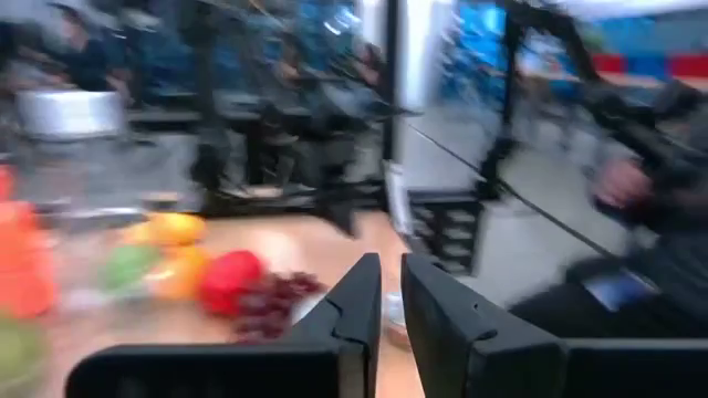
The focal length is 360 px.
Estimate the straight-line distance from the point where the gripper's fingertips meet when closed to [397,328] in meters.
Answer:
0.318

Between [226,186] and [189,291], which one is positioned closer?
[189,291]

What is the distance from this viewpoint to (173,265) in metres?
0.452

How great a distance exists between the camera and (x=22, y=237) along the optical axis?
39.7 cm

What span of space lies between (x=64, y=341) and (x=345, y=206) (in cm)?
38.5

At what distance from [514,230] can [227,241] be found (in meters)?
2.432

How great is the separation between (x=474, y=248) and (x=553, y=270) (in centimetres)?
161.3

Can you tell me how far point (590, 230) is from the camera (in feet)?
8.539

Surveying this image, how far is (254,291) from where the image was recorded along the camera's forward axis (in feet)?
1.388

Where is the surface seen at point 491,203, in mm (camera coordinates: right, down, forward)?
(305, 3, 810)

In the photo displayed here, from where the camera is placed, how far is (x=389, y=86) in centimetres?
68.1

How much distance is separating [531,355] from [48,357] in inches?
20.57

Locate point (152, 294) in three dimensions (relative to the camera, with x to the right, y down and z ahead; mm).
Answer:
(-278, 125, 484)

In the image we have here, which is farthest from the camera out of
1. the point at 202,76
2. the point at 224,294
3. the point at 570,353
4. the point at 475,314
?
the point at 202,76

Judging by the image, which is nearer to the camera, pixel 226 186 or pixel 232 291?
pixel 232 291

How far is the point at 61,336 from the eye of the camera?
16.34 inches

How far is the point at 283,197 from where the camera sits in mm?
746

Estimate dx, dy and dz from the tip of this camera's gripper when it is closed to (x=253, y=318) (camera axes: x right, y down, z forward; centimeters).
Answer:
(-12.1, 10.6, 27.6)

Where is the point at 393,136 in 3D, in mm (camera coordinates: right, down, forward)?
(72, -132, 715)

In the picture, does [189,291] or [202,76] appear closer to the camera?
[189,291]

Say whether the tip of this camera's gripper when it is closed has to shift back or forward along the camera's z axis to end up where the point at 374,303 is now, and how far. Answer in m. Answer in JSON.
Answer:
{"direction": "back", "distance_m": 0.035}

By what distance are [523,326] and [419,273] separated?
0.099 ft

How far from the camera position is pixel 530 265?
216.4 centimetres

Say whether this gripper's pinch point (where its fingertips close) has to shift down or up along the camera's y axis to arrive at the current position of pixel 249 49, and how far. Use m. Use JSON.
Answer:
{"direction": "up", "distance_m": 0.277}

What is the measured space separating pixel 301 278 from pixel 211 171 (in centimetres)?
35.9

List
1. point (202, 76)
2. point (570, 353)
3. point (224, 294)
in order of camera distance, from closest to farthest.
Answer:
1. point (570, 353)
2. point (224, 294)
3. point (202, 76)

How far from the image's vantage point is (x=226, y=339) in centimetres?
41.6
